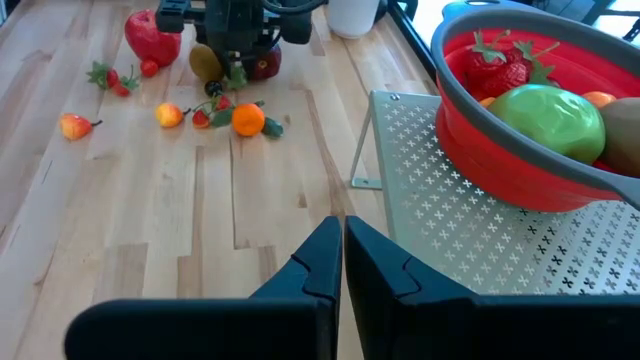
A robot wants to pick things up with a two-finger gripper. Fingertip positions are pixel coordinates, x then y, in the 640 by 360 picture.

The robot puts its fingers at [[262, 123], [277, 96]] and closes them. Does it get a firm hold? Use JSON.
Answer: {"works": false, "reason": "finger_hits_object"}

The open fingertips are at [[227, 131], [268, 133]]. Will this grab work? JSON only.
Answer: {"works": true}

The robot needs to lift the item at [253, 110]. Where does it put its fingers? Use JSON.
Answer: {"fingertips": [[221, 115], [275, 141]]}

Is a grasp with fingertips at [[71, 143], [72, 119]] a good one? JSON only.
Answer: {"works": true}

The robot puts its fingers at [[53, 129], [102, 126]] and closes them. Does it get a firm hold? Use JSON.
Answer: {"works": true}

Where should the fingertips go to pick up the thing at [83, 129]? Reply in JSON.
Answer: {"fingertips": [[55, 128], [97, 133]]}

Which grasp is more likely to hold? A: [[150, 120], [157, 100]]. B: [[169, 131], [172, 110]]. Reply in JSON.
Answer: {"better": "B", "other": "slips"}

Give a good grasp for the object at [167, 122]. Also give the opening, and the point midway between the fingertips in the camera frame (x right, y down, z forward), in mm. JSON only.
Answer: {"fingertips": [[148, 120], [193, 115]], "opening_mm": 57, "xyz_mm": [-199, -85, 443]}

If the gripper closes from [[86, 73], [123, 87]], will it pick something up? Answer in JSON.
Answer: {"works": false, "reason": "slips"}

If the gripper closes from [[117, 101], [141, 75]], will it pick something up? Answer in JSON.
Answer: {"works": false, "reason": "slips"}

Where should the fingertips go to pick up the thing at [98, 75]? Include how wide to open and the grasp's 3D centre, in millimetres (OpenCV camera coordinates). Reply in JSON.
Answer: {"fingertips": [[104, 91], [121, 74]], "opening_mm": 44, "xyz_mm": [-299, -142, 473]}

